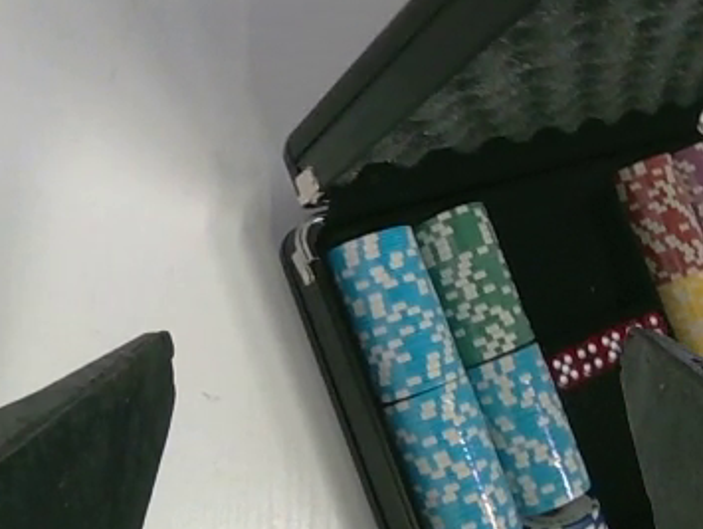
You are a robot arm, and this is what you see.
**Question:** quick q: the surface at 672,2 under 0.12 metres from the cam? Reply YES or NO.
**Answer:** NO

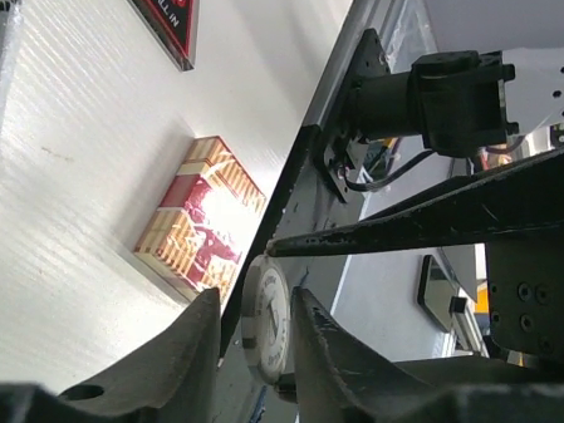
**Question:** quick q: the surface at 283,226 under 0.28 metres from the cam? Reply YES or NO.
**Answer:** NO

